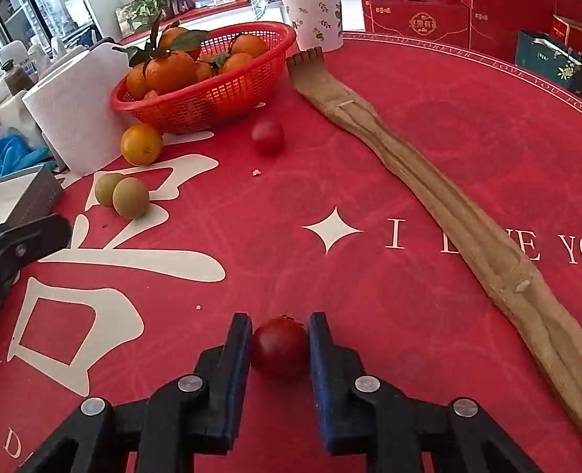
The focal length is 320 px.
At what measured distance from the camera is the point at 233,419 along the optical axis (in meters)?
0.07

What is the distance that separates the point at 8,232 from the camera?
0.326 feet

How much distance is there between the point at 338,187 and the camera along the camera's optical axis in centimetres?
17.7

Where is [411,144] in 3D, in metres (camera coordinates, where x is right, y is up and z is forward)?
(0.072, 0.055, 0.176)

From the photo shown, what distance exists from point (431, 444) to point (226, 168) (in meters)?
0.19

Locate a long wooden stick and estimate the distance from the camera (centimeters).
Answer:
(475, 249), 12.8 centimeters

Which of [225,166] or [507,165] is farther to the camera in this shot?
[225,166]

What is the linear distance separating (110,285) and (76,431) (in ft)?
0.43

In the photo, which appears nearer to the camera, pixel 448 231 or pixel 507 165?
pixel 448 231

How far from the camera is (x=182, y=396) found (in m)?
0.07

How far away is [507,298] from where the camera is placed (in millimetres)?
110

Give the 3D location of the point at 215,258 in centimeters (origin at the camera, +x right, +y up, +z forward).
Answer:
(-3.9, -1.2, 16.3)

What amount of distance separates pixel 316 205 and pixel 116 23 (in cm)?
219.7

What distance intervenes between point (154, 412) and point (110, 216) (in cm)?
18.1

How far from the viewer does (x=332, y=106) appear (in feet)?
0.71

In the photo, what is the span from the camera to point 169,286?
158 millimetres

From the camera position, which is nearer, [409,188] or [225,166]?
[409,188]

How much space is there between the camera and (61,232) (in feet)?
0.44
